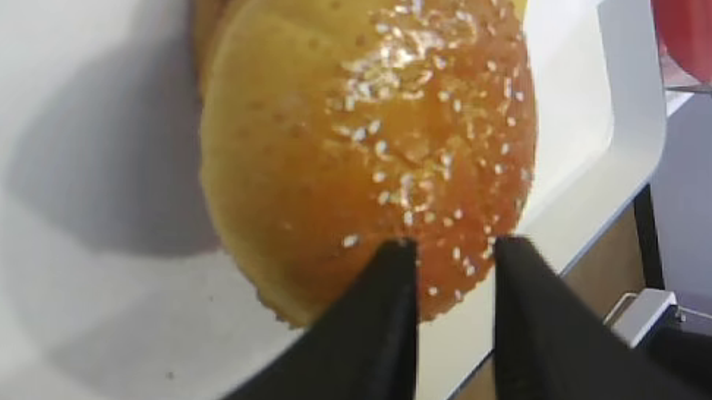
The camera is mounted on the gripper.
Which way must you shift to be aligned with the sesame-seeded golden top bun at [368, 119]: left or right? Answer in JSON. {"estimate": "left"}
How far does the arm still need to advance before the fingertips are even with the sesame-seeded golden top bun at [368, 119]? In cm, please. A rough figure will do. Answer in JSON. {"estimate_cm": 2}
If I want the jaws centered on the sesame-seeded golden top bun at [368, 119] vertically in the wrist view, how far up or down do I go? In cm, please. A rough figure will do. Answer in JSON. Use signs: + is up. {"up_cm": 3}
